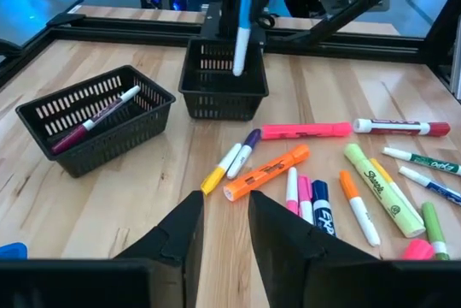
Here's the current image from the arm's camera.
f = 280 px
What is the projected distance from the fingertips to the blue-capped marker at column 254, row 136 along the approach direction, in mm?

242 millimetres.

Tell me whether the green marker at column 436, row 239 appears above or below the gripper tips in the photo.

Below.

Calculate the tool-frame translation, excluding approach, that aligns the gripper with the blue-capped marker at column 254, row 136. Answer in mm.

55 millimetres to the right and 40 millimetres down.

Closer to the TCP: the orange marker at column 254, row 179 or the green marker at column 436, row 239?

The orange marker.

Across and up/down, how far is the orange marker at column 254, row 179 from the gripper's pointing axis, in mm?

45 millimetres to the right and 69 millimetres down.

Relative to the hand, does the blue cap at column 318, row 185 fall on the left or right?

Right.

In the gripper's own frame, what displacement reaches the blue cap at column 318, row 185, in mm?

112 millimetres to the right, 72 millimetres down and 167 millimetres forward.

